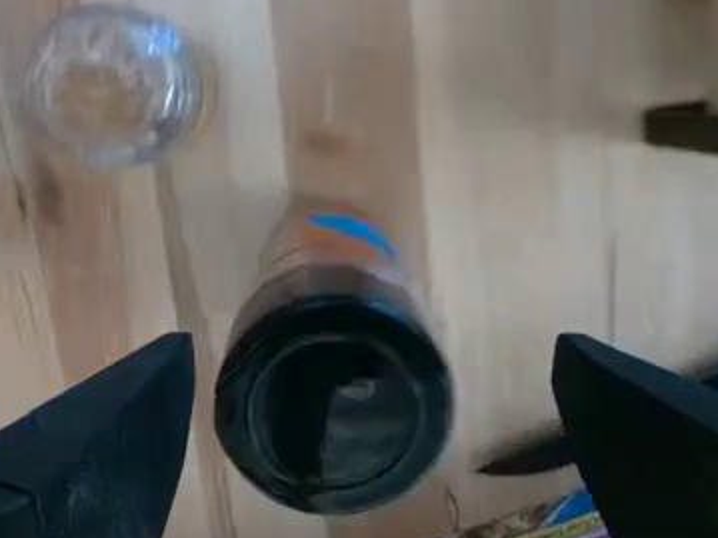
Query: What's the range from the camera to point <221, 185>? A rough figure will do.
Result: 0.21m
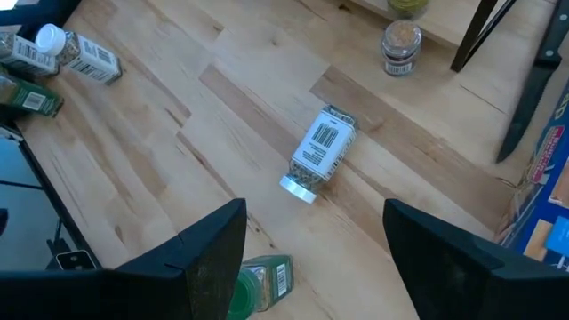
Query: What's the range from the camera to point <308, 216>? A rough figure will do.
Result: 0.35m
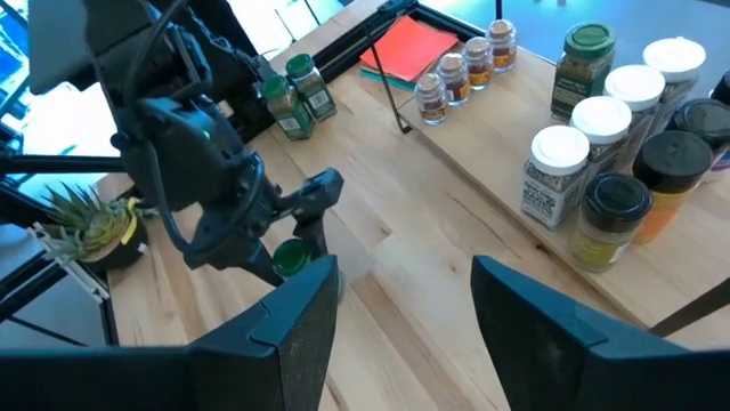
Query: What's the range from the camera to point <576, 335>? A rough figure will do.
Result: 0.06m
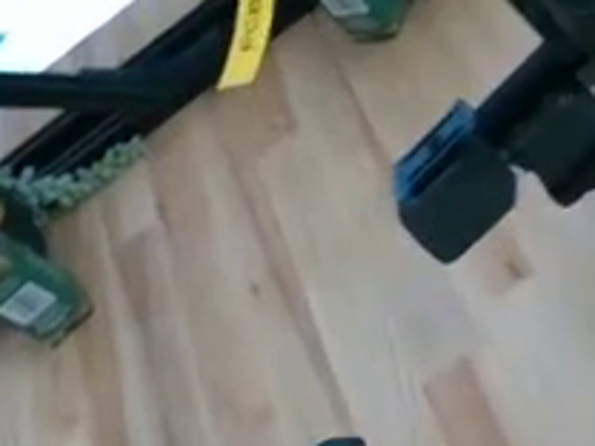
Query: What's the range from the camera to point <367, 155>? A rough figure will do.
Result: 0.63m
